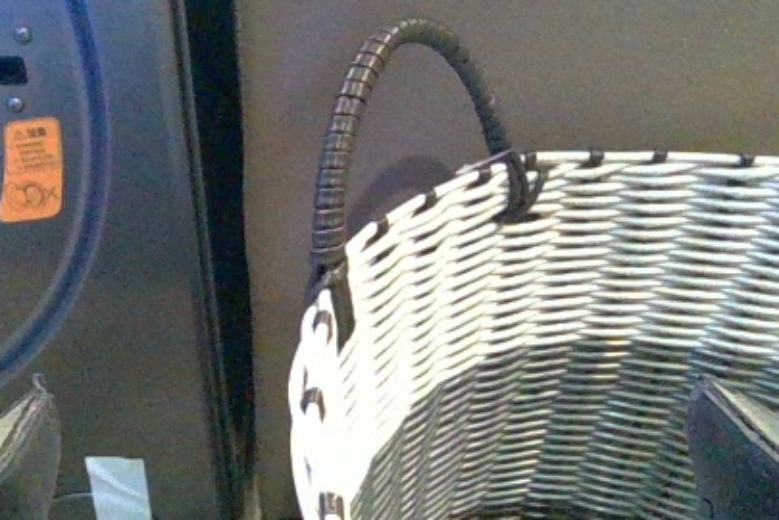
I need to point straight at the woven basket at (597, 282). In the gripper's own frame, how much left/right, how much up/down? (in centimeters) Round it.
Right by 16cm and down by 16cm
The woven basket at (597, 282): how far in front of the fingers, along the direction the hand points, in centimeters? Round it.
Around 27cm
